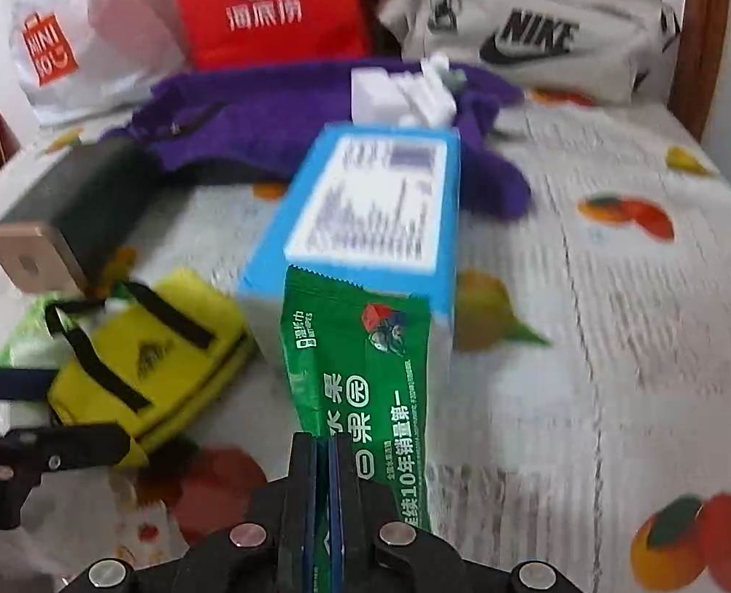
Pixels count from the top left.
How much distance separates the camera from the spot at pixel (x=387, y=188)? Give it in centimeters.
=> roughly 22.0cm
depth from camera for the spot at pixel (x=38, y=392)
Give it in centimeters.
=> roughly 18.1cm
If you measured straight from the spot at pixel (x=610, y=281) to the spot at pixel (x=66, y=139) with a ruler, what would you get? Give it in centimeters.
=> roughly 62.7cm
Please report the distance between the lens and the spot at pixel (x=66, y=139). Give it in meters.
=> roughly 0.479m
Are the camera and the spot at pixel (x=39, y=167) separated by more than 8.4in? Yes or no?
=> yes
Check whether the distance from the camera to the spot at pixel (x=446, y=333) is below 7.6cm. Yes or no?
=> no
